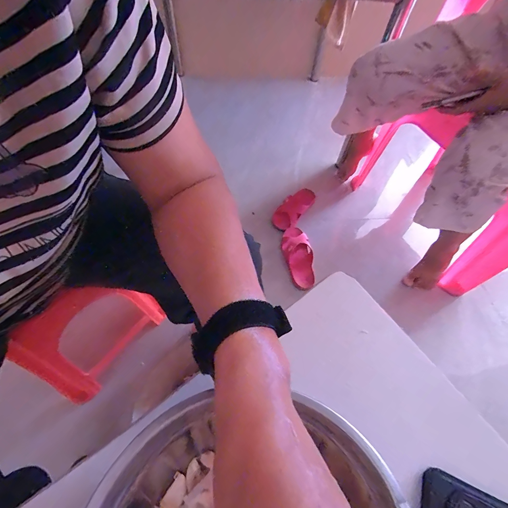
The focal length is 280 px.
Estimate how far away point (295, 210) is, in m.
0.962
